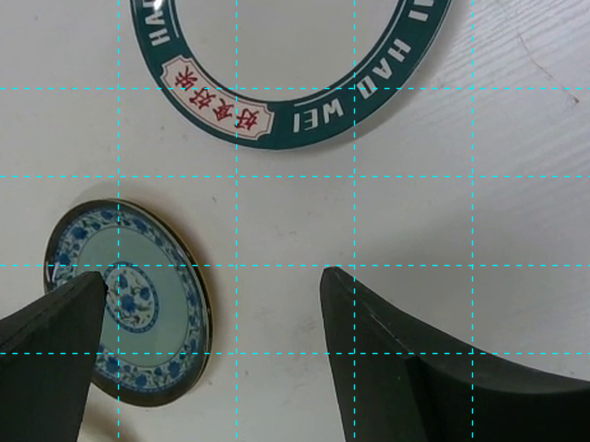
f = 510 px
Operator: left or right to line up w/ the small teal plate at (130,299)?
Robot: left
